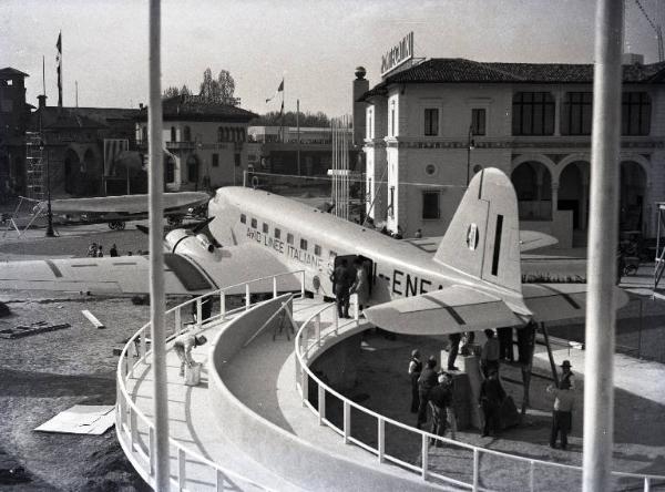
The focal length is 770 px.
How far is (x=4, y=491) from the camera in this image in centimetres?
1423

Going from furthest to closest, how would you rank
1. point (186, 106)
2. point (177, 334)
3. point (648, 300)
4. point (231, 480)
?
point (186, 106)
point (648, 300)
point (177, 334)
point (231, 480)

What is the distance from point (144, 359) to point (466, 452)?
6.89 meters

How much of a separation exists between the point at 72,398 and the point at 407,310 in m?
9.98

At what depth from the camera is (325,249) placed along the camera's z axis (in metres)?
23.3

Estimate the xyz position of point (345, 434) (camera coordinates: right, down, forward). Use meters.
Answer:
(0.19, 2.82, 11.52)

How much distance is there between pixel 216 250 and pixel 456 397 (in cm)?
1373

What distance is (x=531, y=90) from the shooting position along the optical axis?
4044 centimetres

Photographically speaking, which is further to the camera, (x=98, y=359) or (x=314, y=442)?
(x=98, y=359)

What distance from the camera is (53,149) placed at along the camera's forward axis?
7394cm

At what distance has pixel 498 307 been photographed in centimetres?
1535

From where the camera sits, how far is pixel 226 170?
74.2m

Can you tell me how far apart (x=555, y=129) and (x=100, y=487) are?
31317 mm

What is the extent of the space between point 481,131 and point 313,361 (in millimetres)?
26384

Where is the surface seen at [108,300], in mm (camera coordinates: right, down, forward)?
(-9176, 2243, 31578)

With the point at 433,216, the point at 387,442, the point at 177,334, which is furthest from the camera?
the point at 433,216

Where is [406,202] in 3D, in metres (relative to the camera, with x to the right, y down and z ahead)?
(3.85, -2.29, 40.34)

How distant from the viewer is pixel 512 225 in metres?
15.2

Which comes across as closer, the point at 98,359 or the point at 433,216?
the point at 98,359

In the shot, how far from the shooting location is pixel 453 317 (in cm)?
1447

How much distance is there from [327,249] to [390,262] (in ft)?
11.3

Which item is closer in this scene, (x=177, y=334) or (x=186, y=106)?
(x=177, y=334)

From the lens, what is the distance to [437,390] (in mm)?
14000
